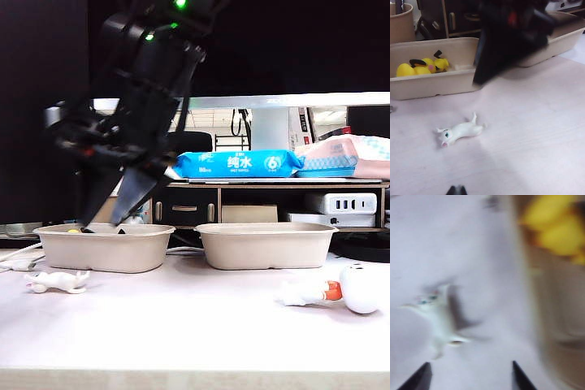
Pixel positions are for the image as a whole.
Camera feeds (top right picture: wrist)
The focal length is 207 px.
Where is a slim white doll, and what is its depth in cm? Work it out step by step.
Pixel: (460, 130)
Edge pixels: (440, 139), (476, 123)
Apparent span = √((476 - 440)² + (139 - 123)²) = 39 px
Real span ≈ 5.0 cm
Distance = focal length × real span / apparent span = 207 × 5.0 / 39 = 26.5 cm
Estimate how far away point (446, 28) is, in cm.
36.5
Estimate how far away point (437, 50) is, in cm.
35.7
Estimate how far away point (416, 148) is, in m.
0.244
